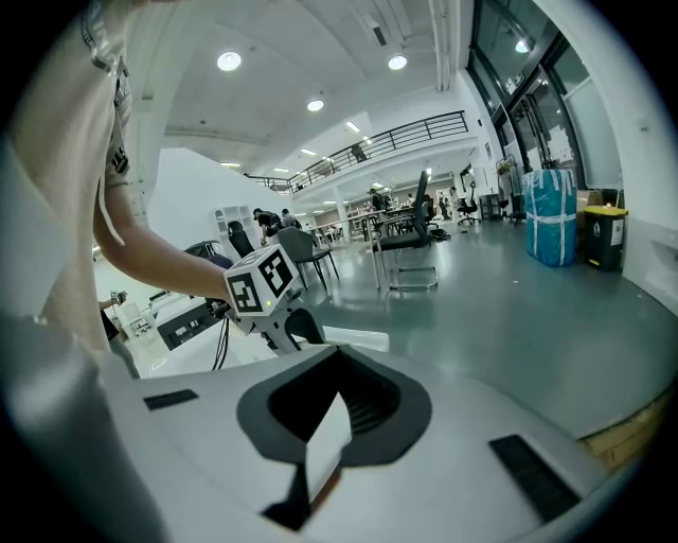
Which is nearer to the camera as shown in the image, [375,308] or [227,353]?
[227,353]

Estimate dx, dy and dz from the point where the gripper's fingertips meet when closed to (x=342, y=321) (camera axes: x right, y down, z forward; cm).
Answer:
(3.1, 36.6, 110.9)

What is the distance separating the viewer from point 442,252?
6.839ft

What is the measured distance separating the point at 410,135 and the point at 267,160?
651.4cm

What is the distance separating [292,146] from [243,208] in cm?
462.5

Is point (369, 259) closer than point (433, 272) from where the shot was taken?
No

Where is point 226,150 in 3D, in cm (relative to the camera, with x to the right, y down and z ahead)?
(-501.8, -524.2, 521.9)

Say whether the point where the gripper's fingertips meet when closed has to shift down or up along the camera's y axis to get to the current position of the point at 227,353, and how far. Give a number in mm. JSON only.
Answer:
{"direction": "down", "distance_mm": 172}

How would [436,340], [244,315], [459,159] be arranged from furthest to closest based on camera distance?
[459,159] → [436,340] → [244,315]

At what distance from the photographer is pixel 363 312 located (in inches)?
49.73

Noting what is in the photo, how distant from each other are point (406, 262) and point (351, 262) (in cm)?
103.1

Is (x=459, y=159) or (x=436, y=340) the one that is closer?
(x=436, y=340)

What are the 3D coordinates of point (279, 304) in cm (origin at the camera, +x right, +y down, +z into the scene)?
(-8.8, 5.3, 22.1)

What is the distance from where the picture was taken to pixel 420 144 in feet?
12.73

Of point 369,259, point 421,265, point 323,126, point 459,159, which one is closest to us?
point 421,265

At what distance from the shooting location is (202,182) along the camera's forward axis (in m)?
2.68

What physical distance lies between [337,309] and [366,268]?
1046 millimetres

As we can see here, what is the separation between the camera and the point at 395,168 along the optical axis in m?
4.93

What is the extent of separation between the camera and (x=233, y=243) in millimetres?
1949

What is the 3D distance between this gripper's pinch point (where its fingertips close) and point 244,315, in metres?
0.15

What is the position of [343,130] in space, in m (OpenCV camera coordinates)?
(0.180, -5.900, 5.621)

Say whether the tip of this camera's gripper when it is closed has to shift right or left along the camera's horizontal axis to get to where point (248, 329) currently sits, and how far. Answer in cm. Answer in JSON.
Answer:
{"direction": "left", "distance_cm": 13.0}

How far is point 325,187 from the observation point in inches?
231.60

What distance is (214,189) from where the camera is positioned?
9.620 feet

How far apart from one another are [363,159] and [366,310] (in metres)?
5.86

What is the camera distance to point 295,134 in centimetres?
554.8

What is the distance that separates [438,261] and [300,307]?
6.714ft
